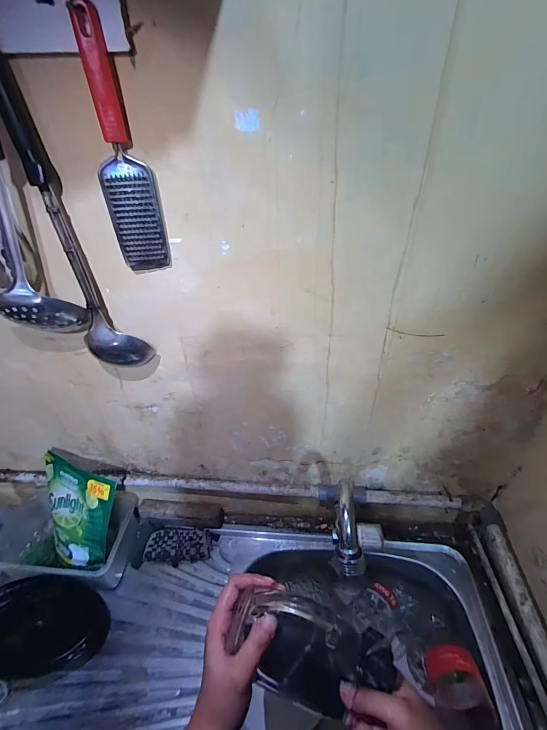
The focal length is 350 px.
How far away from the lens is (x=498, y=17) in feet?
0.958

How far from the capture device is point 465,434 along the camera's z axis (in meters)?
0.585

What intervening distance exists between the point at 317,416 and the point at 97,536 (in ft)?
1.462

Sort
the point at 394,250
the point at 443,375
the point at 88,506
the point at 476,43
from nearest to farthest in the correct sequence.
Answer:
the point at 476,43 < the point at 394,250 < the point at 443,375 < the point at 88,506

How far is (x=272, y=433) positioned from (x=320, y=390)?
132mm

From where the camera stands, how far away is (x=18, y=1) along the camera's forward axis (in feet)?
1.002

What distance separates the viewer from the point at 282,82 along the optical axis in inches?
12.82

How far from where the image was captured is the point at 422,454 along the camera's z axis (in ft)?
2.050

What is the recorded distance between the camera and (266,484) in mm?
681

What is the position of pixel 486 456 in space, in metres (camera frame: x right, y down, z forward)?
(0.369, 0.158, 0.609)

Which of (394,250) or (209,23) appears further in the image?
(394,250)

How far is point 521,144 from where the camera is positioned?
33.9 centimetres

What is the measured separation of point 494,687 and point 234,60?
35.54 inches

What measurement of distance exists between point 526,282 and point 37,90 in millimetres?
567

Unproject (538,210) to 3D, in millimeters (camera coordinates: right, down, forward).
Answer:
(278, -162, 369)

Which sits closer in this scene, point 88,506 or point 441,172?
point 441,172

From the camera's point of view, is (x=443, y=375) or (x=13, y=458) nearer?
(x=443, y=375)

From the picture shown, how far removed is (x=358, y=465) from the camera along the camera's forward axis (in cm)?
65.3

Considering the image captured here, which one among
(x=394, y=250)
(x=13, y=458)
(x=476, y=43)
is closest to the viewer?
(x=476, y=43)

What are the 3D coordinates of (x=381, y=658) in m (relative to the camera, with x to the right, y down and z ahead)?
(0.097, 0.265, 0.318)

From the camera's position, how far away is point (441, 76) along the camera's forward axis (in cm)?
31.7

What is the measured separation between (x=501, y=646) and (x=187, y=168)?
0.855 meters

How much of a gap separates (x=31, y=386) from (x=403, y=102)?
2.161 feet
